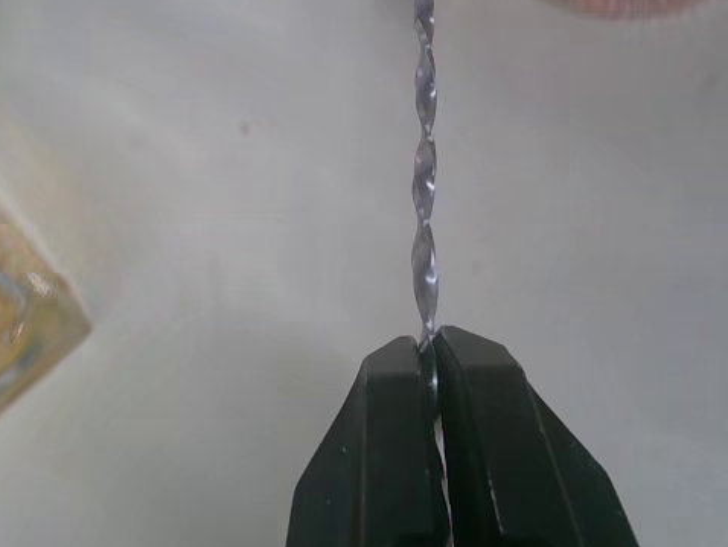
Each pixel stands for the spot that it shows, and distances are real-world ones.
Operator: Measure the straight-line distance from the spot at pixel (x=90, y=201) to the spot at pixel (x=52, y=409). Round it.
Robot: 7 centimetres
Operator: In terms of depth, which comes first from the camera: the spot at pixel (x=556, y=463) or the spot at pixel (x=258, y=268)?
Robot: the spot at pixel (x=556, y=463)
Operator: From where this photo was taken, how far away is the spot at pixel (x=233, y=342)? Round it.
Robot: 15 centimetres
Operator: Please give distance of the spot at pixel (x=556, y=463) from the spot at pixel (x=588, y=46). Round it.
Robot: 15 centimetres
Operator: Give me the range from the camera to the spot at pixel (x=52, y=409). Round it.
Robot: 16 centimetres
Operator: Given 10 centimetres, is the spot at pixel (x=588, y=46) nearer the camera than that?
Robot: no
